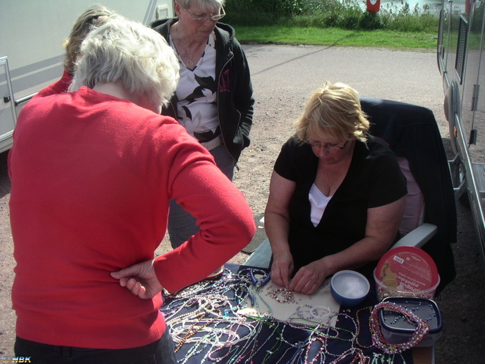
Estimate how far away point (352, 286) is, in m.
1.544
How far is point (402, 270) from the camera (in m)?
1.491
